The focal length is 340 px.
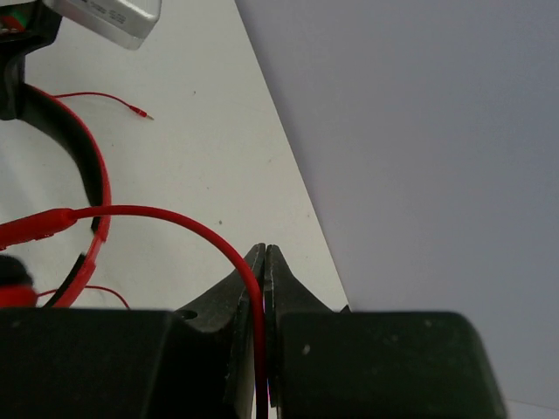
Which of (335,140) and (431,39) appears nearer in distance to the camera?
(431,39)

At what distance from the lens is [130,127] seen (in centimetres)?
45.7

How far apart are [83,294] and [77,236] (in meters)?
0.07

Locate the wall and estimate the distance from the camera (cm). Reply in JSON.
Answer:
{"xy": [402, 157], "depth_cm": 54.0}

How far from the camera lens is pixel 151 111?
48.1 centimetres

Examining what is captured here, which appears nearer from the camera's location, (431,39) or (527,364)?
(431,39)

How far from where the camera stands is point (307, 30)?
0.56m

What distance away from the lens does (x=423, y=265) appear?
1.919ft

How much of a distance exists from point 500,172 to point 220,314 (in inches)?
19.78

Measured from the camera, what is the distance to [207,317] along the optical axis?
0.240ft

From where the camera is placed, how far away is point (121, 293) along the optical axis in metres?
0.42

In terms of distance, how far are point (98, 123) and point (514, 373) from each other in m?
0.73

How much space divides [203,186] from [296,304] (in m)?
0.46

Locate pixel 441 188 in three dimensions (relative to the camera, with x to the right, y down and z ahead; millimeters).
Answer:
(246, -40, 518)

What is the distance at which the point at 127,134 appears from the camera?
17.81 inches

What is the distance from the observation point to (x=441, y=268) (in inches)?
22.24

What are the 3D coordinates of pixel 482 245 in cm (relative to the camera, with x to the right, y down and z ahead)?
(30.5, 4.7, 51.0)

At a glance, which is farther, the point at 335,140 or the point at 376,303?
the point at 376,303

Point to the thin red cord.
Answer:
(175, 216)
